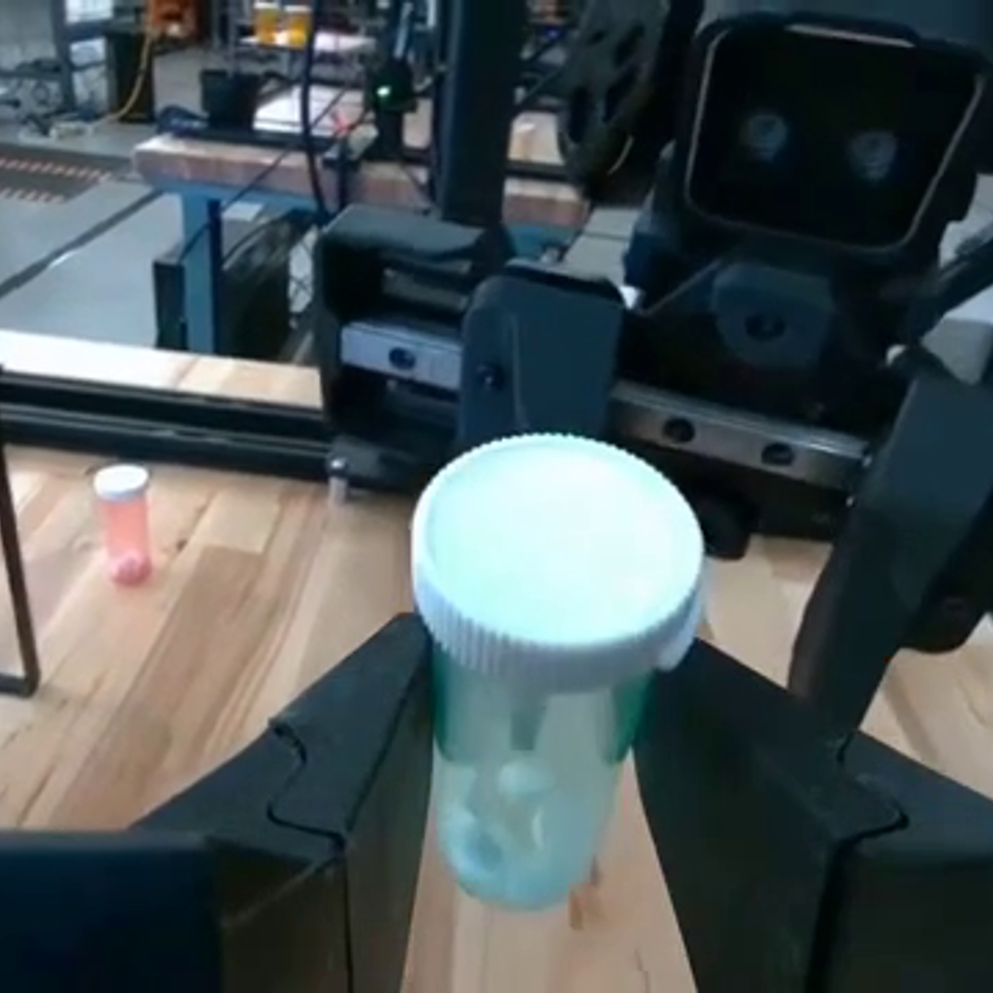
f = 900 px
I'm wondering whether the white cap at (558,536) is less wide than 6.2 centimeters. yes
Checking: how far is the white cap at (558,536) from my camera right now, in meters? About 0.089 meters from the camera.
